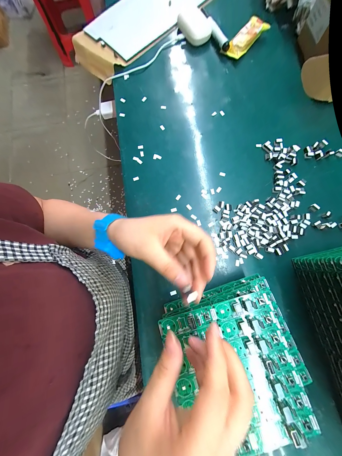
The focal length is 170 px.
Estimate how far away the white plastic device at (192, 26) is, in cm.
41.0
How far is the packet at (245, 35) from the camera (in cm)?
39.7
